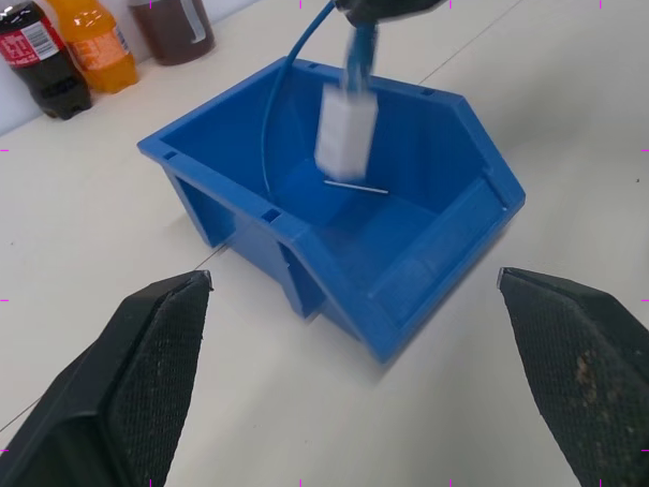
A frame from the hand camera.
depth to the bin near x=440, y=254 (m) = 0.201
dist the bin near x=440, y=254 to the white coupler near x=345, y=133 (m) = 0.072
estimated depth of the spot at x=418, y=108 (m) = 0.229
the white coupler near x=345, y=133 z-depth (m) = 0.198
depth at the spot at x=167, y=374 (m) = 0.075
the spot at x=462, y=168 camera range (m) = 0.231
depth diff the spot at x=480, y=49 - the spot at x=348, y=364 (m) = 0.232
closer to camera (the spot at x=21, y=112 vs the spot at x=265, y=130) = spot at x=265, y=130
